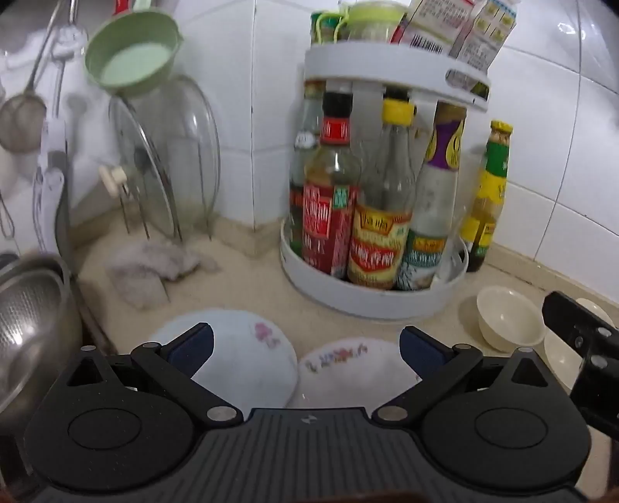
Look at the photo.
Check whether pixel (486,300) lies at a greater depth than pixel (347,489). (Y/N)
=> Y
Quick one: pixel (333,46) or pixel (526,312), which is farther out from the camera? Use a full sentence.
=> Of pixel (526,312) and pixel (333,46), the one with the larger depth is pixel (526,312).
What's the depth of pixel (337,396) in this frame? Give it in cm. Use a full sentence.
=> Pixel (337,396) appears at a camera distance of 25.7cm.
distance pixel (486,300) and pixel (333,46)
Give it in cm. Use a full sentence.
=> The Euclidean distance from pixel (486,300) to pixel (333,46) measures 37.2cm.
